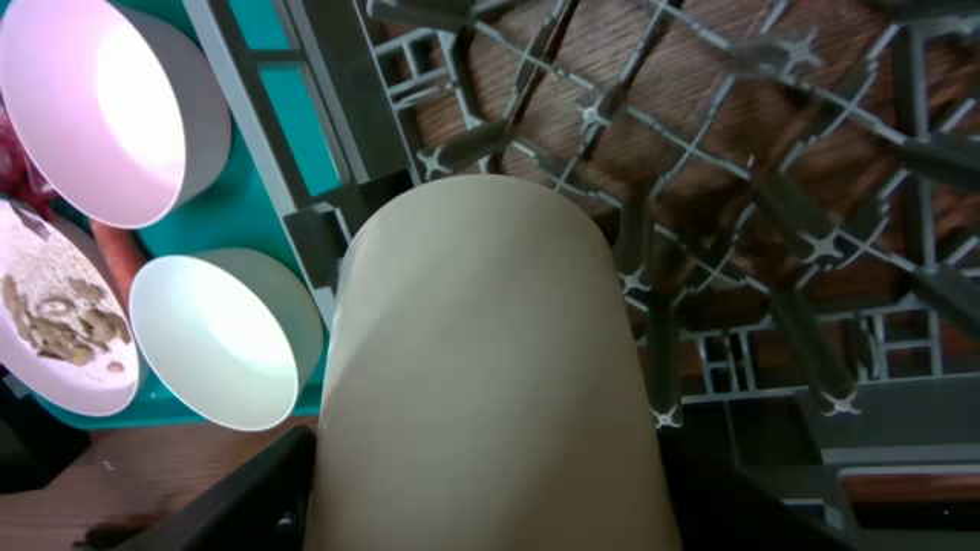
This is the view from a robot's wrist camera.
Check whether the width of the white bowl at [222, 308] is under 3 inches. No
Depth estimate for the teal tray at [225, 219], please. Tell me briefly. Approximately 12.2 inches.
